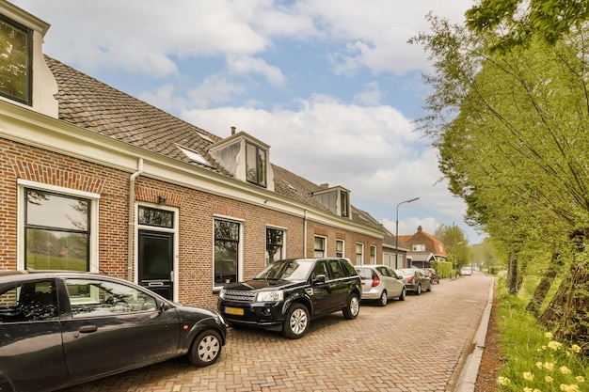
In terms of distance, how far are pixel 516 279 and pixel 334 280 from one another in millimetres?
12651

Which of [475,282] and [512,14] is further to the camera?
[475,282]

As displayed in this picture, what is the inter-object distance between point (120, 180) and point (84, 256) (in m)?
1.79

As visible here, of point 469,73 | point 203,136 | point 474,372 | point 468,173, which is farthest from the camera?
point 203,136

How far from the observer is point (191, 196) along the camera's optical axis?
9258mm

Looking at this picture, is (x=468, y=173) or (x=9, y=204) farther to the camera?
(x=468, y=173)

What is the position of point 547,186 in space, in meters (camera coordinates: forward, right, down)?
(5.62, 4.29, -0.16)

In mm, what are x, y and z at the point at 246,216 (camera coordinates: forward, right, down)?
(11312, -1624, 707)

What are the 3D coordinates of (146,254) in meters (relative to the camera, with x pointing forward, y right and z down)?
(8.03, -3.60, 1.42)

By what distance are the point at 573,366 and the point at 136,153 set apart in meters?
9.18

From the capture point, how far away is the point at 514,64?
18.1 feet

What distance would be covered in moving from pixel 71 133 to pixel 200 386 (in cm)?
535

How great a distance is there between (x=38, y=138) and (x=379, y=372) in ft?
23.8

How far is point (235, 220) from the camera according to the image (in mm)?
10844

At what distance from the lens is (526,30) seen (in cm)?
440

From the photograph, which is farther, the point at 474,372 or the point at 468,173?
the point at 468,173

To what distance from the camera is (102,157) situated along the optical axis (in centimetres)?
716

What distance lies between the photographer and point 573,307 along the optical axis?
5891mm

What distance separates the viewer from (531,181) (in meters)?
5.66

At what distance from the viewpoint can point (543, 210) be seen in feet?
19.4

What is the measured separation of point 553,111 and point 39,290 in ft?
24.6

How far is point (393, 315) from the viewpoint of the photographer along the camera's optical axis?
10461 mm

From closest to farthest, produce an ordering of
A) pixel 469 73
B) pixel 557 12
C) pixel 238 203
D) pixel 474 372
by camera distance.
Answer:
pixel 557 12 < pixel 474 372 < pixel 469 73 < pixel 238 203
